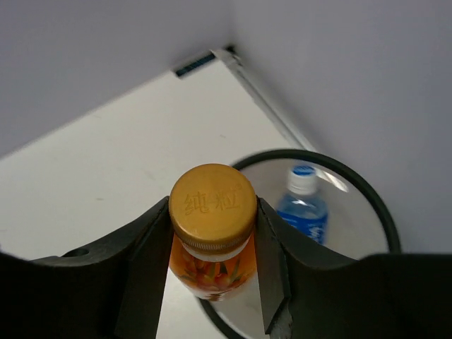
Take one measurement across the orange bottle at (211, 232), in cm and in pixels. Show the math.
Actual size: about 3.4 cm
Opposite edges: (174, 232), (253, 232)
Apparent size = 253 - 174 = 79 px
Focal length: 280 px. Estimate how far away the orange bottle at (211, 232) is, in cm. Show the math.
Distance = focal length * actual size / apparent size = 280 * 3.4 / 79 = 12.1 cm
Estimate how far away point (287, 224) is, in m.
0.105
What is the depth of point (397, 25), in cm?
29.7
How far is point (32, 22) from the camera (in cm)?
44.6
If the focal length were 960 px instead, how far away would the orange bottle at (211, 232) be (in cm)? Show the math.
Distance = focal length * actual size / apparent size = 960 * 3.4 / 79 = 41.3 cm
